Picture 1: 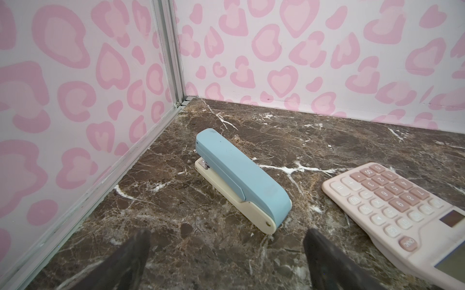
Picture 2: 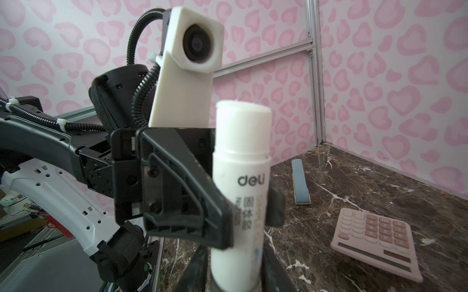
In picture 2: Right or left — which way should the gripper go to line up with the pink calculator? right
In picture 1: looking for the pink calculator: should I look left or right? right
